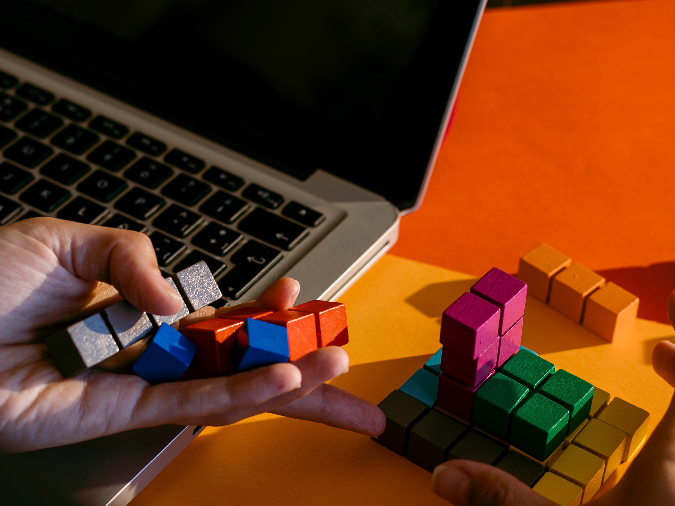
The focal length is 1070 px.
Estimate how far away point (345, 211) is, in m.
0.454
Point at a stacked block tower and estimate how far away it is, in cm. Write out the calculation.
Position in the image: (510, 404)
Edges: (426, 362), (623, 463)
Span in pixels = √((623 − 426)² + (463 − 362)²) = 221 px
True span ≈ 8.0 cm
Distance from the camera = focal length × true span ÷ span in pixels = 1070 × 8.0 ÷ 221 = 38.7 cm
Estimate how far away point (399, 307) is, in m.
0.458
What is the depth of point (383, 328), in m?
0.447
